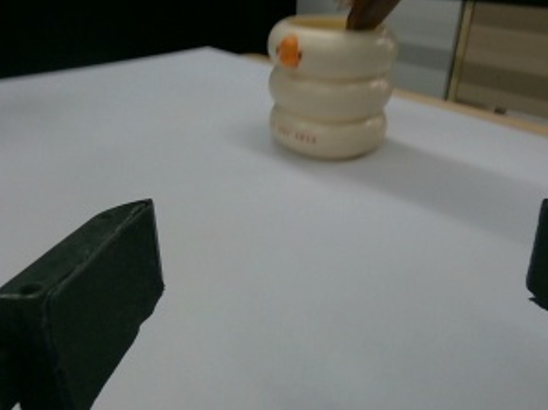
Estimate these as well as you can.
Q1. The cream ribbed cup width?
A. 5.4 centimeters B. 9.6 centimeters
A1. B.

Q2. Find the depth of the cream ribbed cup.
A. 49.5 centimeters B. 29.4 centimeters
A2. B.

